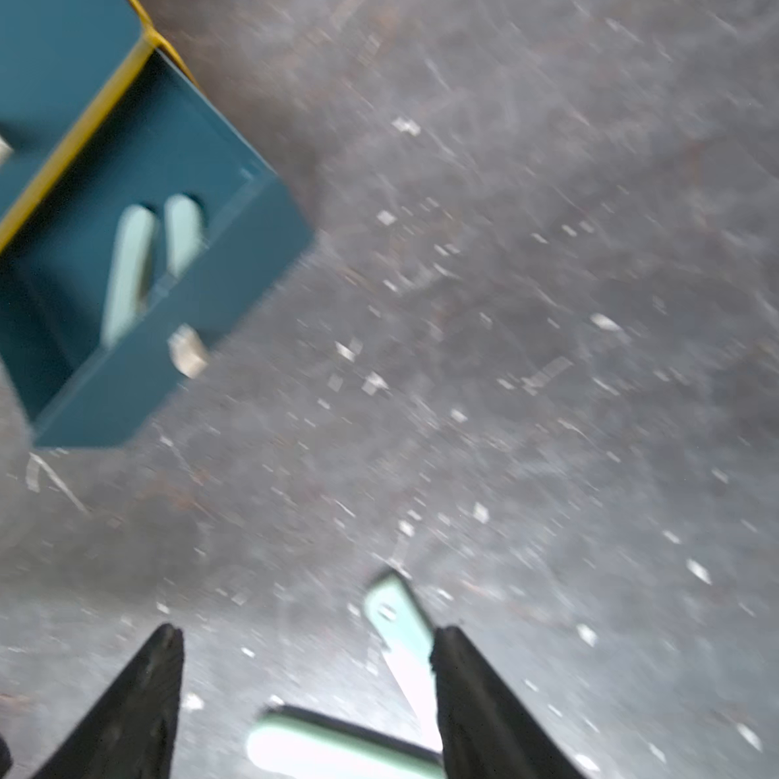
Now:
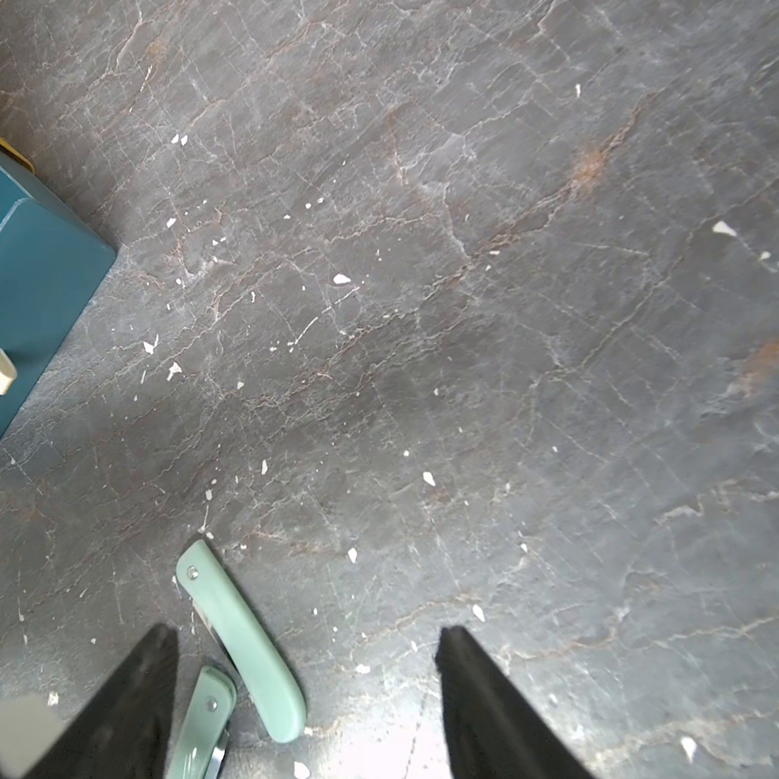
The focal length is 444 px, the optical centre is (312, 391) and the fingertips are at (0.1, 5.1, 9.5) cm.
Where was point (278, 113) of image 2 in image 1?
[540, 118]
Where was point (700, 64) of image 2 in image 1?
out of view
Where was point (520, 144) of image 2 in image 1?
out of view
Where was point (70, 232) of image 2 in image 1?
[292, 215]
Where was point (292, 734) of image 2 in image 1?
out of view
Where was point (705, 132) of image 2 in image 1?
out of view
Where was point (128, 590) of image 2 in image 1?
[295, 609]
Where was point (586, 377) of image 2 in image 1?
out of view
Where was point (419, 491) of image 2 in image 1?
[684, 584]
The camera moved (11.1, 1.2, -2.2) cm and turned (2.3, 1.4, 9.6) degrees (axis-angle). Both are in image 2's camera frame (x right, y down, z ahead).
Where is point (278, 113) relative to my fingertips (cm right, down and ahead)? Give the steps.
Match in image 1: (540, 118)
Lens distortion: small
With the camera's turn undone = (540, 118) rotated by (-2.3, -1.4, -9.6) degrees = (476, 113)
Parallax in x = 476 - 278 = 198 px
Pixels from centre = 476 - 312 = 164 px
Depth = (focal length * move right - pixels from centre * move ahead) / parallax = (444 * 11.1 - 164 * (-2.2)) / 198 = (4928.4 - (-360.8)) / 198 = 5289.2 / 198 = 26.7 cm
Right of the camera ~ -2.0 cm
Down from the camera ~ -15.6 cm
Offset = (right, down, depth) - fingertips = (-2.0, -15.6, 26.7) - (0.1, 5.1, 9.5) = (-2.1, -20.7, 17.2) cm
Is that point where the fingertips would close? no
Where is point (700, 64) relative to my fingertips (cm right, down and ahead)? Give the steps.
Match in image 1: out of view, so can't triangulate
Estimated depth ~ 19.2 cm
Right of the camera ~ 16.9 cm
Down from the camera ~ -13.2 cm
Offset = (right, down, depth) - fingertips = (16.9, -13.2, 19.2) - (0.1, 5.1, 9.5) = (16.8, -18.3, 9.7) cm
Is that point where the fingertips would close? no
